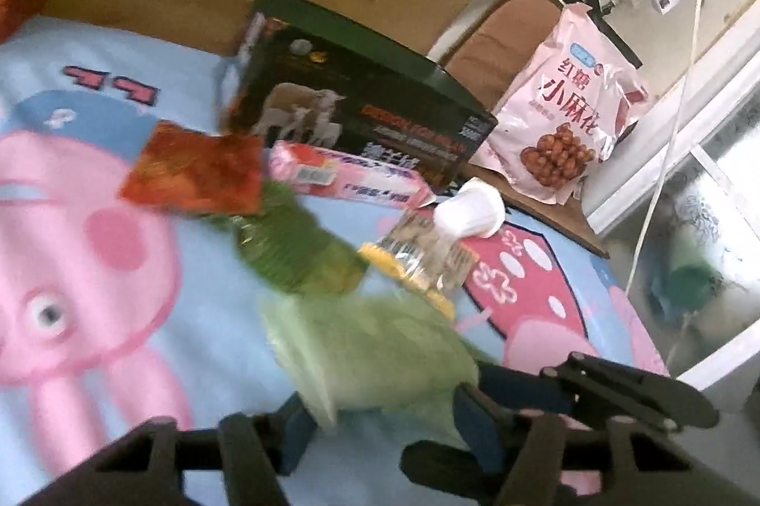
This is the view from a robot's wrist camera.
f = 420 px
Query: please estimate depth for the green bag seen at <292, 246>
Result: Approx. 20.0cm.
Query: How much jaw opening does the pink carton seen at <347, 177> require?
Result: Approx. 2.9cm.
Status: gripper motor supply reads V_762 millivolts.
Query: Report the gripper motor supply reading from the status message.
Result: The gripper motor supply reads V_762 millivolts.
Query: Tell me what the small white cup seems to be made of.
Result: The small white cup seems to be made of plastic.
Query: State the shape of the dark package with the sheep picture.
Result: A rectangular box
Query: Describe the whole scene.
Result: A black gripper is at a pale green plastic bag above a light blue cloth printed with pink cartoon characters. Several small packets and a white cup lie nearby, with a dark box showing sheep behind them. A pink snack bag stands at the back, next to a white-framed window or door.
